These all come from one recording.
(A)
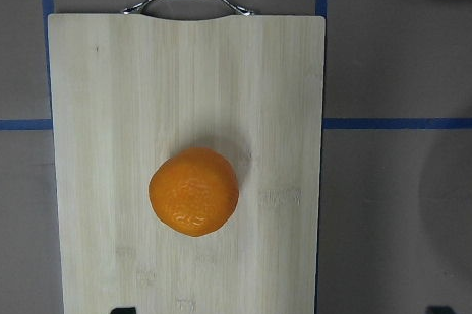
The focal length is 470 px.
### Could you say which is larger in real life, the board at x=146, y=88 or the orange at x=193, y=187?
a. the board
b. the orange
a. the board

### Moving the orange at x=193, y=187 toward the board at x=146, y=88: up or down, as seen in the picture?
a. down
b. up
b. up

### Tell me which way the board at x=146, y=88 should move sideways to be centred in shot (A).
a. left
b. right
b. right

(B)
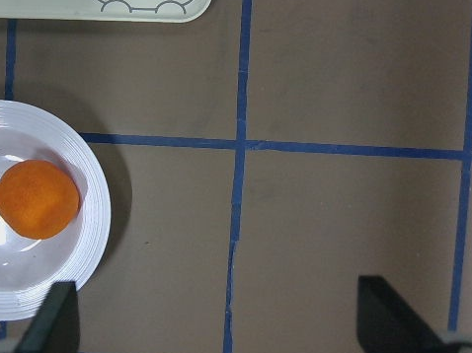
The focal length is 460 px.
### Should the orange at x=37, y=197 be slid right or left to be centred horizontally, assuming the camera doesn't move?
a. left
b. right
b. right

